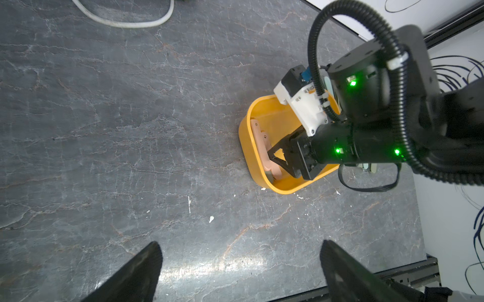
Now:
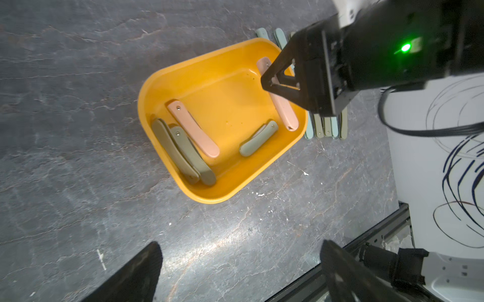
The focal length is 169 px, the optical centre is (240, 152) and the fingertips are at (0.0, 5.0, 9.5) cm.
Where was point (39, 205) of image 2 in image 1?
[165, 153]
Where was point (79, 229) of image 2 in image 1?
[181, 177]
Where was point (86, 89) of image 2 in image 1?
[204, 90]
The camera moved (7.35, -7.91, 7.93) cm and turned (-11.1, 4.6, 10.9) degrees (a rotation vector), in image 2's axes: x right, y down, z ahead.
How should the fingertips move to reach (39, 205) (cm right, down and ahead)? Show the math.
Same point in image 1: (165, 153)
Lens distortion: small
With the camera's turn undone = (165, 153) rotated by (11.1, -4.6, -10.9) degrees = (146, 136)
Parallax in x = 146 - 39 = 107 px
Pixels from centre = 146 - 240 = -94 px
Depth = (focal length * move right - pixels from centre * move ahead) / parallax = (169 * 7.35 - (-94) * 7.93) / 107 = (1242.15 - (-745.42)) / 107 = 1987.57 / 107 = 18.6 cm
Right of the camera ~ -22.1 cm
Down from the camera ~ 5.4 cm
Offset = (right, down, depth) - fingertips = (-22.1, 5.4, 18.6) - (0.0, 5.0, 9.5) = (-22.1, 0.4, 9.1) cm
Is that point where the fingertips would close? no
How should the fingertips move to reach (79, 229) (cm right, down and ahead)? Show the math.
Same point in image 1: (181, 177)
Lens distortion: small
With the camera's turn undone = (181, 177) rotated by (11.1, -4.6, -10.9) degrees = (169, 157)
Parallax in x = 169 - 79 = 90 px
Pixels from centre = 169 - 240 = -71 px
Depth = (focal length * move right - pixels from centre * move ahead) / parallax = (169 * 7.35 - (-71) * 7.93) / 90 = (1242.15 - (-563.03)) / 90 = 1805.18 / 90 = 20.1 cm
Right of the camera ~ -19.2 cm
Down from the camera ~ 8.5 cm
Offset = (right, down, depth) - fingertips = (-19.2, 8.5, 20.1) - (0.0, 5.0, 9.5) = (-19.2, 3.5, 10.6) cm
Is that point where the fingertips would close? no
